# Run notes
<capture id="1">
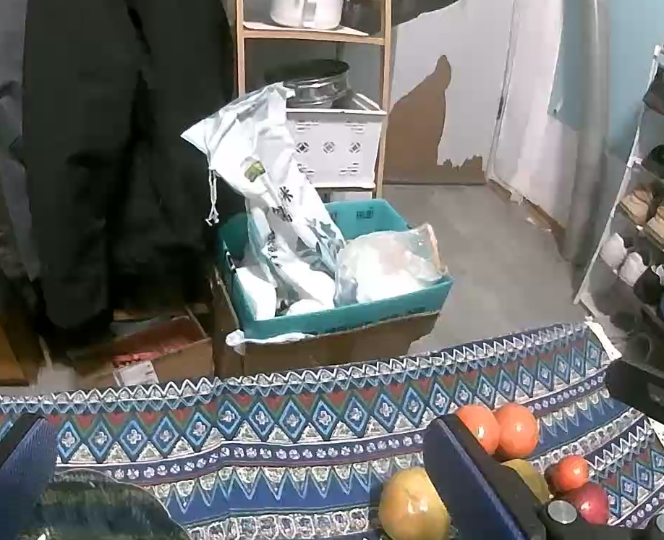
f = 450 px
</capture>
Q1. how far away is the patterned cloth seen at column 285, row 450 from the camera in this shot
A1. 41.7 centimeters

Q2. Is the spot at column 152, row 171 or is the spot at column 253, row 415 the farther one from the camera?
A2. The spot at column 152, row 171

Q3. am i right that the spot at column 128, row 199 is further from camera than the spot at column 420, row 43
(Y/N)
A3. N

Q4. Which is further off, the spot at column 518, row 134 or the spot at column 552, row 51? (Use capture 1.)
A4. The spot at column 518, row 134

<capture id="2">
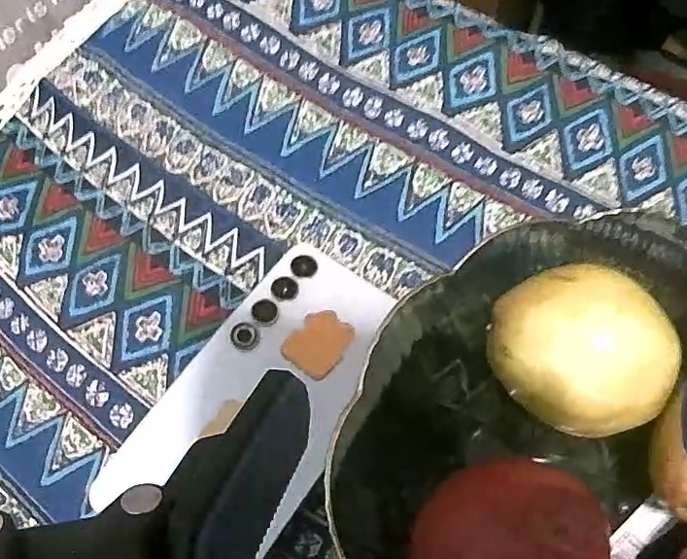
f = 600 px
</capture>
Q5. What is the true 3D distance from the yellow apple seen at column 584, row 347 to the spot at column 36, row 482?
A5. 24.1 centimeters

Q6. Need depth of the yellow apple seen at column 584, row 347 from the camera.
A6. 20.6 centimeters

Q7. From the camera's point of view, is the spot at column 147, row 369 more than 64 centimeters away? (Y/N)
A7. N

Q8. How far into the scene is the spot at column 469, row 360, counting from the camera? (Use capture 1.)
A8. 55.1 centimeters

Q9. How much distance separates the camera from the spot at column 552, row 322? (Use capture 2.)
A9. 21.2 centimeters

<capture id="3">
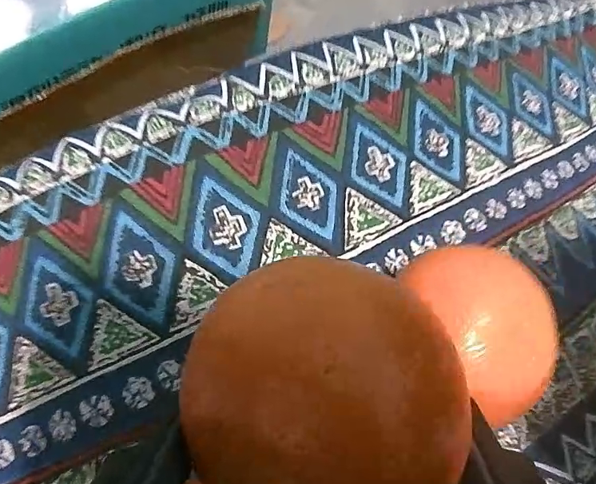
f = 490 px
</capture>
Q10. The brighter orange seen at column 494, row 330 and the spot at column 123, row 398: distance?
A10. 12.6 centimeters

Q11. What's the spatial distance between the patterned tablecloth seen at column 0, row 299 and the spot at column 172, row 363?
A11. 7.2 centimeters

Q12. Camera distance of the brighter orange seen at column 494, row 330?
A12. 13.5 centimeters

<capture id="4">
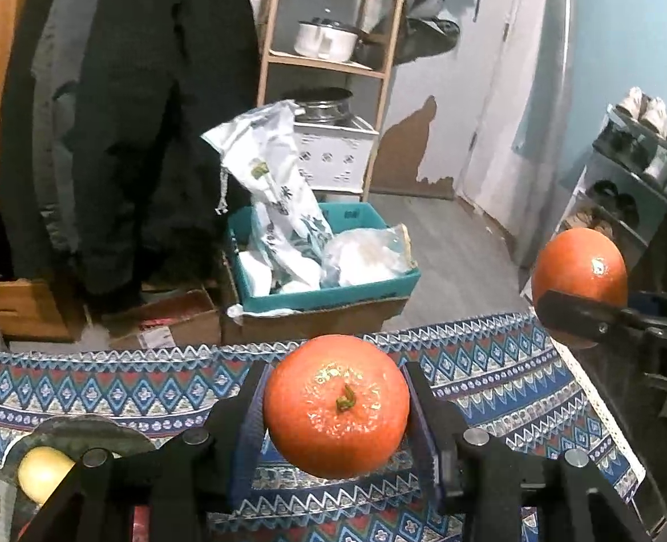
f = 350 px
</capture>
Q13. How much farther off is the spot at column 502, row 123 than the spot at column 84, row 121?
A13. 124.3 centimeters

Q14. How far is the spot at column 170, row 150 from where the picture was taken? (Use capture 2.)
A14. 31.3 centimeters

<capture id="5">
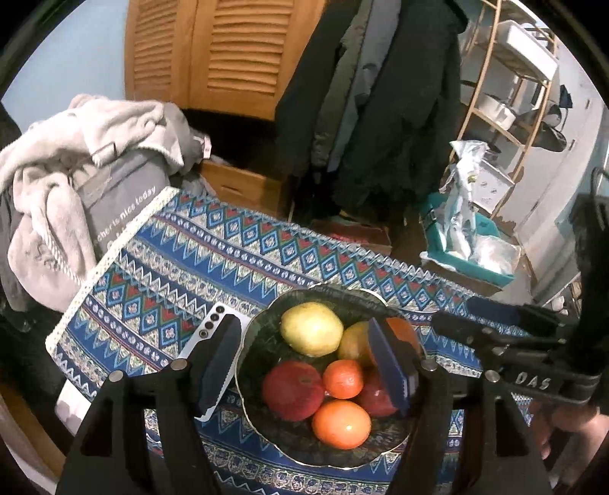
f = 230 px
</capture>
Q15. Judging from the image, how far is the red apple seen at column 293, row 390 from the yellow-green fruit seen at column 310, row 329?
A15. 7.8 centimeters

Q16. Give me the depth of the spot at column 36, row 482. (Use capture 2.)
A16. 23.4 centimeters

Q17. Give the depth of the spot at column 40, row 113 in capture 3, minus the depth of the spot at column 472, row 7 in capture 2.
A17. -40.3 centimeters

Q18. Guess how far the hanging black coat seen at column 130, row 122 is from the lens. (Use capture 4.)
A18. 42.7 centimeters

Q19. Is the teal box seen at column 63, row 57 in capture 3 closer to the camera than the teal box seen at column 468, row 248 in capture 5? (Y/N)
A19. Y

